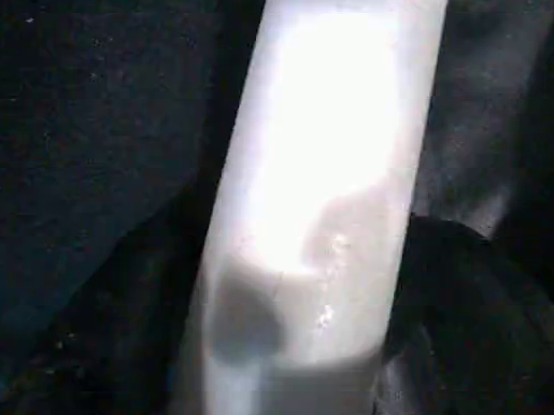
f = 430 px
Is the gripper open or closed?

Can't tell for sure

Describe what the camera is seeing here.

A long white object runs from the top to the bottom of the view, slightly tilted, with a very bright glare on its upper part and grey shadows lower down. Dark, blurry shapes sit on either side of it against a dark background.

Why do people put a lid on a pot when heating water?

A lid keeps the heat in, so the water boils sooner.

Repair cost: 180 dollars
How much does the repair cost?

The repair costs 180 dollars.

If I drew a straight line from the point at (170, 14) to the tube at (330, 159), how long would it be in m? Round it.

0.07

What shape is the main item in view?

It is long and straight, like a tube or bar.

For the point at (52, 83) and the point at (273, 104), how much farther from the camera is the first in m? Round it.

0.03

